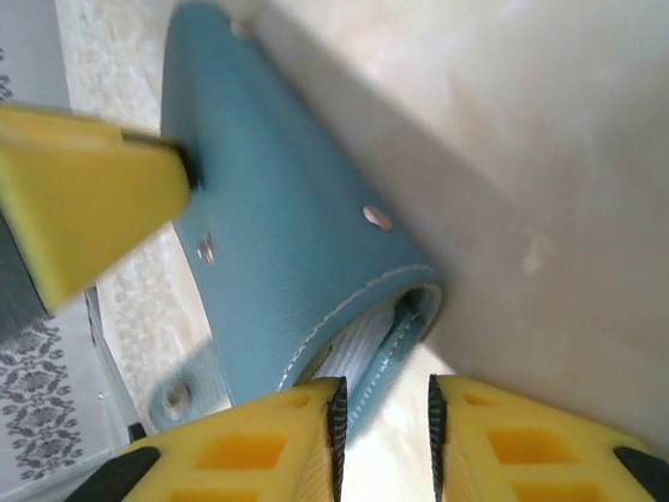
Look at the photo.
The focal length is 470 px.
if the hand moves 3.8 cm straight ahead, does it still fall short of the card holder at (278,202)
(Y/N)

N.

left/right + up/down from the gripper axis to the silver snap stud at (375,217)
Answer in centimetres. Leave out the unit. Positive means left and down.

(0.2, -3.3)

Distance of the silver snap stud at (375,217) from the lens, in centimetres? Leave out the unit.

9.1

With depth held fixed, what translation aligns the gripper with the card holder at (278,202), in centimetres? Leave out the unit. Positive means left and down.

(2.2, -3.4)

